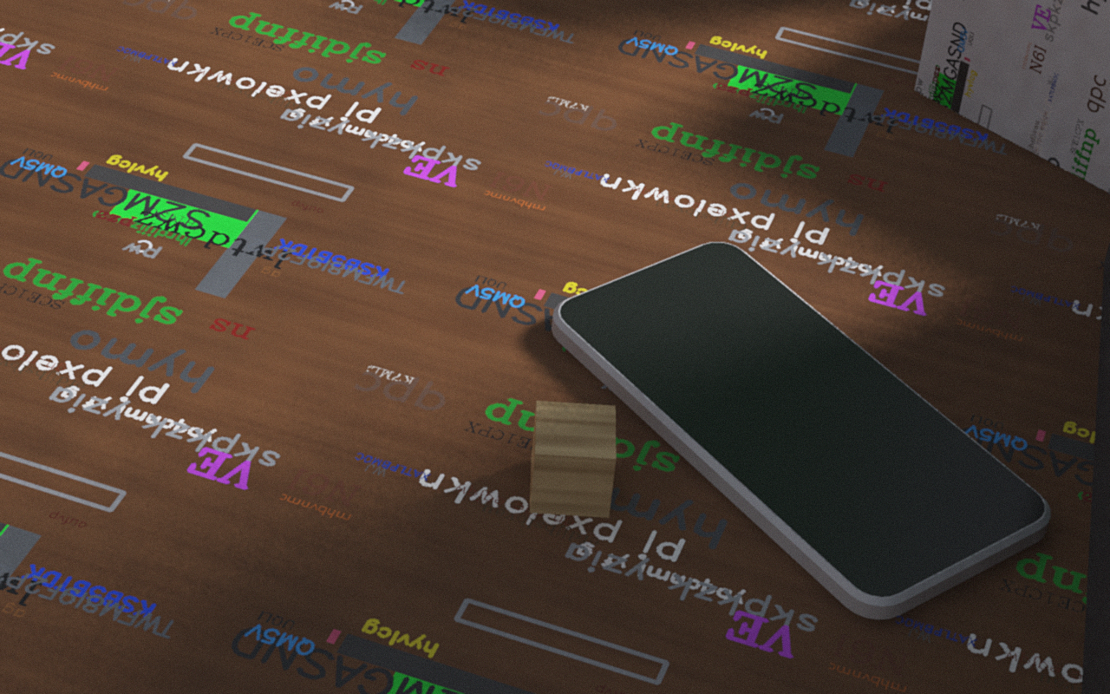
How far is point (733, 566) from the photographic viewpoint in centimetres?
64.8

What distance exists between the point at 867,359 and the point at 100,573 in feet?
0.76

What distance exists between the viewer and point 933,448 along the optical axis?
67.8 centimetres

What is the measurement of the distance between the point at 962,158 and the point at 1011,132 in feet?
0.07

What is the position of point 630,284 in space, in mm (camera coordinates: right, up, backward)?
(23, 19, -726)

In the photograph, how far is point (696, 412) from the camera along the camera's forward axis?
68.3 cm

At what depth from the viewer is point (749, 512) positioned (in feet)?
2.17

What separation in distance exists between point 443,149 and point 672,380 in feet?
0.46

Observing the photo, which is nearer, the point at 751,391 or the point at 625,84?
the point at 751,391

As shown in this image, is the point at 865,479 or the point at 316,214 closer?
the point at 865,479

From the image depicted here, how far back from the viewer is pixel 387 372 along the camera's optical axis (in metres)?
0.70

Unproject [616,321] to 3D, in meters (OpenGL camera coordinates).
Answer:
(0.018, 0.008, -0.712)

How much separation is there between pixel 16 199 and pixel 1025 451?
12.50 inches

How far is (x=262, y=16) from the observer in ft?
2.76

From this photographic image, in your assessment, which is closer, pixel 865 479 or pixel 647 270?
pixel 865 479

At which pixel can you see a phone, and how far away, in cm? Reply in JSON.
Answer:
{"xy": [802, 428], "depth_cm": 68.1}

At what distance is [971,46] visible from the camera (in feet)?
2.65

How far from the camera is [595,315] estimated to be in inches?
28.09
